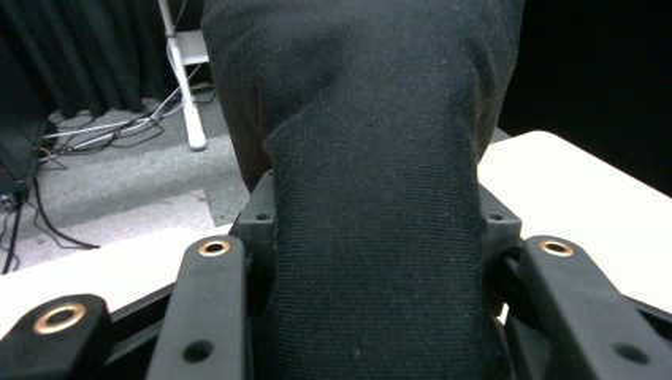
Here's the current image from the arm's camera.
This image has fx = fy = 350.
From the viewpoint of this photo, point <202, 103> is 1.9 m away.
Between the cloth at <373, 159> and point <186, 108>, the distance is 1.9 m.
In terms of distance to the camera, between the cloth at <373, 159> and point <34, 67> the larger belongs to point <34, 67>.
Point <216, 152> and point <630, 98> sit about 1.5 m from each other.
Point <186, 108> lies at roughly 1.7 m from the camera.
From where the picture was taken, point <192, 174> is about 1.4 m away.
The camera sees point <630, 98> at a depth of 0.9 m.
